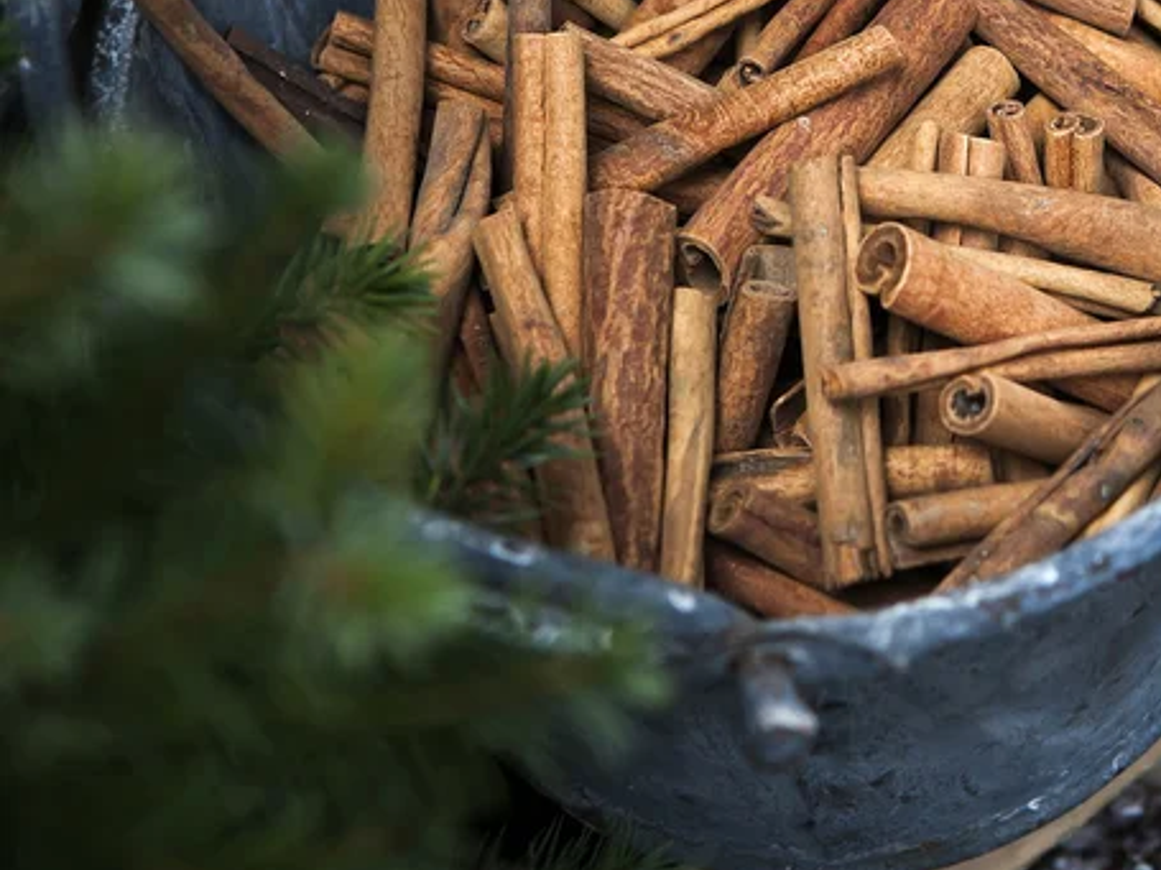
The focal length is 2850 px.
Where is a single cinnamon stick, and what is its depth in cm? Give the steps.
Location: (820, 355)
Endpoints: (810, 162), (850, 580)
Span in pixels = √((850 - 810)² + (580 - 162)²) = 420 px
True span ≈ 8.0 cm
Distance = focal length · true span / span in pixels = 2850 · 8.0 / 420 = 54.3 cm
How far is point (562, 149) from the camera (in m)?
0.57
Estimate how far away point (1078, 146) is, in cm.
57.0
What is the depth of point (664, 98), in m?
0.58
